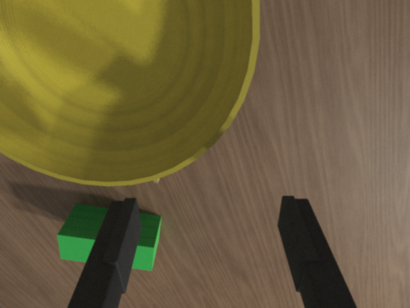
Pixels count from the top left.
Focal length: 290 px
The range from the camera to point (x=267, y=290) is 26.4 cm.
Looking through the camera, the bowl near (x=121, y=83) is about 16.2 cm away.
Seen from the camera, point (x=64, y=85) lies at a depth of 16.4 cm.
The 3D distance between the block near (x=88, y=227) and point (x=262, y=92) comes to 14.6 cm.
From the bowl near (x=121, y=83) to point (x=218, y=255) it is 15.8 cm.
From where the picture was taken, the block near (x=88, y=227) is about 19.9 cm away.
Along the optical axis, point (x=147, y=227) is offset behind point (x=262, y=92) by 4.1 cm.
